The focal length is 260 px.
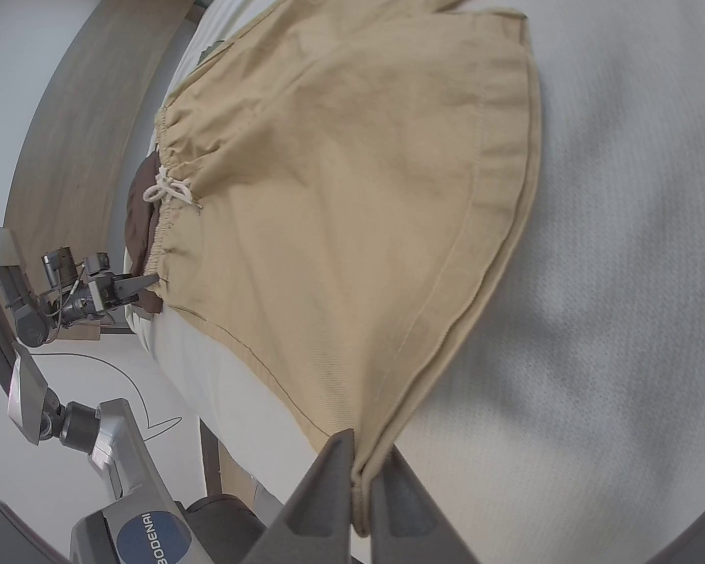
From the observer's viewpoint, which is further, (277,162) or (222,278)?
(222,278)

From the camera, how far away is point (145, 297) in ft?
1.337

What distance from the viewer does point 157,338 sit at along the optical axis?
45.9 centimetres

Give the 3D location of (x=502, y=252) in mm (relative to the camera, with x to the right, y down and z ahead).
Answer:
(56, -11, 91)

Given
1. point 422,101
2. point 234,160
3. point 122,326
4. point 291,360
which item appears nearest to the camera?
point 422,101

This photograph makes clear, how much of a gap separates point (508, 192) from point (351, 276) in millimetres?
87

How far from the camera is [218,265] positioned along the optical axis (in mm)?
256

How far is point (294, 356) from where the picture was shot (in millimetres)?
166

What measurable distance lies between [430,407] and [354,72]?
199 millimetres

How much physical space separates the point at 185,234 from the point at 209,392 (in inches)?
7.93

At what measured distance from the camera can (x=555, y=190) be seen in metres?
0.087

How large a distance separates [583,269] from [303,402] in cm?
16.6

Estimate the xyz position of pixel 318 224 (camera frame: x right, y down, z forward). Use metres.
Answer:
(-0.021, -0.036, 0.165)

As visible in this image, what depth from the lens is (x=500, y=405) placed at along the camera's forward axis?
9.6 cm

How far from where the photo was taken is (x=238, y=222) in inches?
8.93

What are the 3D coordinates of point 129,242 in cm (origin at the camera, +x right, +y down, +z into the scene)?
(-52.4, -9.9, 51.5)

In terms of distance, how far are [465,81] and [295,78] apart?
0.136m

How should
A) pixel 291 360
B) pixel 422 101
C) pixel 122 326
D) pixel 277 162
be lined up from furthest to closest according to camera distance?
pixel 122 326 > pixel 277 162 > pixel 291 360 > pixel 422 101

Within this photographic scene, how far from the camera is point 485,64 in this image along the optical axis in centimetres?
9.3

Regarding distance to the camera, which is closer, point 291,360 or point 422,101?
point 422,101

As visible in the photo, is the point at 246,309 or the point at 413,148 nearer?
the point at 413,148

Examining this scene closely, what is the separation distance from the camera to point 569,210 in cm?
8.4

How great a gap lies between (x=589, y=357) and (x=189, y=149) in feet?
1.466
